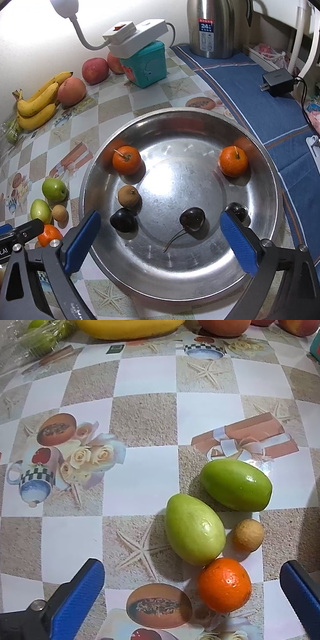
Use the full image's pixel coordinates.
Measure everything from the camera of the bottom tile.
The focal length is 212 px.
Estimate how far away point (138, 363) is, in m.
0.20
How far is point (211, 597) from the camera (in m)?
0.13
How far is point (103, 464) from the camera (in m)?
0.18
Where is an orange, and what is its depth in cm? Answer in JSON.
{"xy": [224, 583], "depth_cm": 12.8}
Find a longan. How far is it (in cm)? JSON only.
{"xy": [248, 535], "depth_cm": 14.7}
